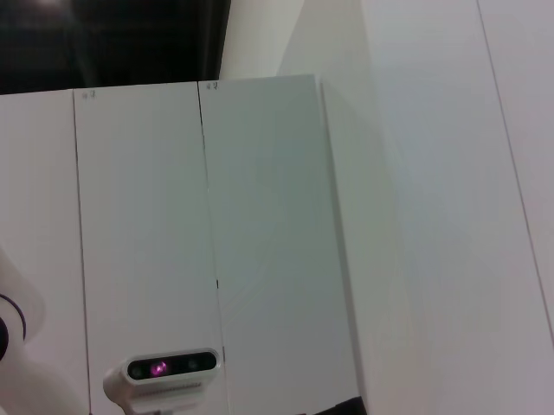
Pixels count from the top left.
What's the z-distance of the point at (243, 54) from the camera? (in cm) approx. 240.7 cm
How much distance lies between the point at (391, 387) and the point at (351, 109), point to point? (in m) approx. 0.644 m
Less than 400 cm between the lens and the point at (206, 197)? yep
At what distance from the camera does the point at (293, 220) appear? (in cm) approx. 141.5 cm
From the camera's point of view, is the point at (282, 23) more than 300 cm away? nope
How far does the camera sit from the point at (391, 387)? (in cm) approx. 119.2 cm
